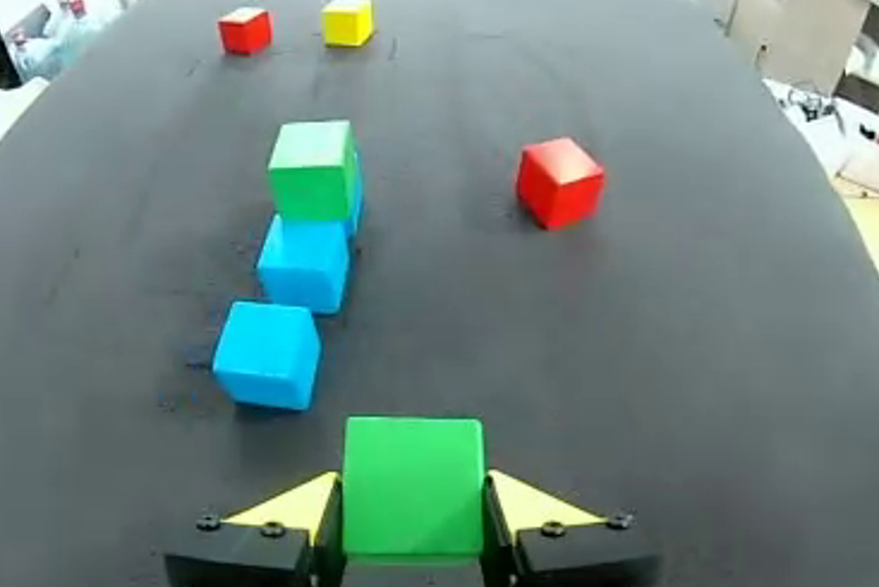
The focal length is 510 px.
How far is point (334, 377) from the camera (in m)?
0.198
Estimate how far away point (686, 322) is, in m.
0.210
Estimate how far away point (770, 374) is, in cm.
19.1
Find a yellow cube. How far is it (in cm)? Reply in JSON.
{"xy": [348, 15], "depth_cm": 34.2}
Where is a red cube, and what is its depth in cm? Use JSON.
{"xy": [561, 180], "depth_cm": 22.1}
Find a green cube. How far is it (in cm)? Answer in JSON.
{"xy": [413, 470], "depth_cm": 10.2}
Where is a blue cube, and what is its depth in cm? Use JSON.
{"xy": [269, 348], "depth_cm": 17.3}
